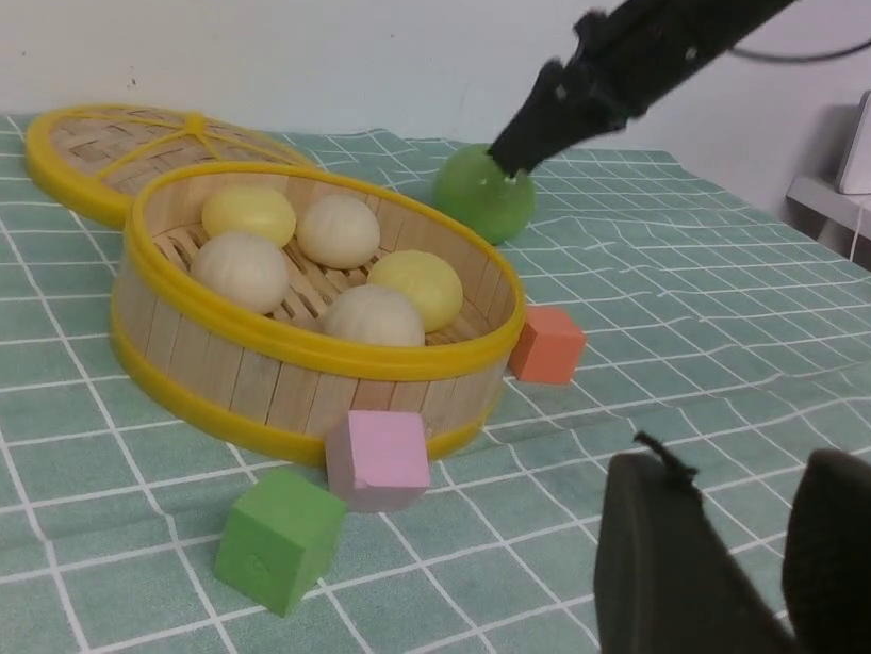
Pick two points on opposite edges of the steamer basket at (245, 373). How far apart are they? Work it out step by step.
Real span: about 19.3 cm
Edges: (124, 255), (501, 379)
Span in the image = sqrt((501 - 124)^2 + (379 - 255)^2) = 397 px
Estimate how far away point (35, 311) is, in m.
0.486
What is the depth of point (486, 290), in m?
0.554
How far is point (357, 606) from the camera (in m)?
0.368
